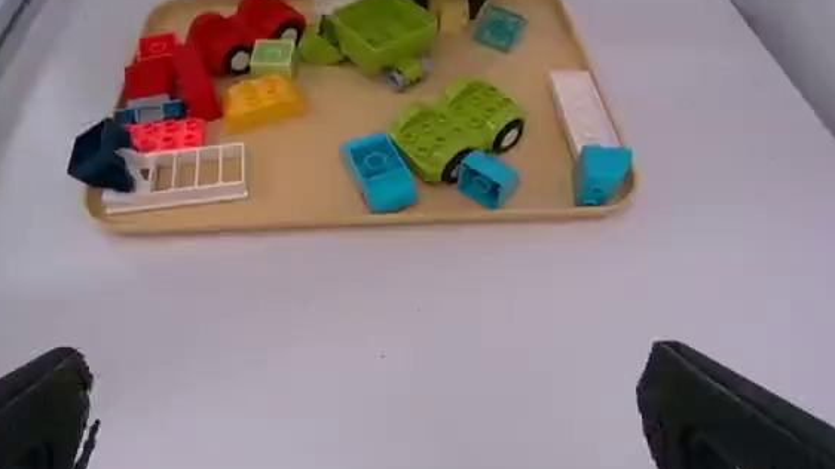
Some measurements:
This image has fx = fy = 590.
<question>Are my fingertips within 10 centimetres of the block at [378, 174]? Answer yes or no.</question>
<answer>no</answer>
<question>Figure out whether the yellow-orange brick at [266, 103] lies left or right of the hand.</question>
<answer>The answer is left.</answer>
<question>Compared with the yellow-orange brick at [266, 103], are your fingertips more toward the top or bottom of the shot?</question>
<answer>The fingertips are closer to the bottom edge than the yellow-orange brick at [266, 103].</answer>
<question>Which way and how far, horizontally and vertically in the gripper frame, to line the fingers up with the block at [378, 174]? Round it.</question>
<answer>To center the block at [378, 174] on the tool axis, the gripper moves 1 centimetre to the right and 10 centimetres down.</answer>
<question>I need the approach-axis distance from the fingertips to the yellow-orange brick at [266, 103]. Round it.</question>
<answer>34 centimetres in the pointing direction.</answer>
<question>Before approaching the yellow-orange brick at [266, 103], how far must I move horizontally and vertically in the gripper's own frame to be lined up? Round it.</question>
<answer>Move 8 centimetres to the left and 8 centimetres down.</answer>
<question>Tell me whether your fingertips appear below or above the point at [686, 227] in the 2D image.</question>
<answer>In the 2D image, the fingertips are below the point at [686, 227].</answer>
